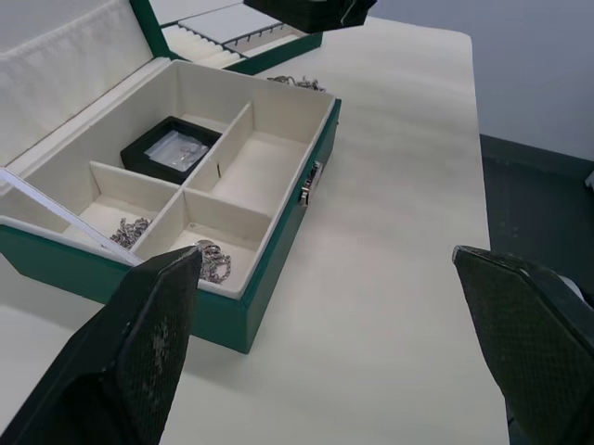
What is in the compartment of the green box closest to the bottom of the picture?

A silver metal chain

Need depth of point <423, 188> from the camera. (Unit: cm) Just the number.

34.4

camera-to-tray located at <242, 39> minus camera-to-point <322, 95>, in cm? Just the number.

19.2

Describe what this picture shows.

An open green box with cream-coloured compartments holding small chains and a black case sits on a white table, with dark gripper fingers at the edges of the view.

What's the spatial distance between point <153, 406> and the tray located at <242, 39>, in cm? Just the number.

53.6

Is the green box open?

Yes, its lid is up and the compartments inside can be seen.

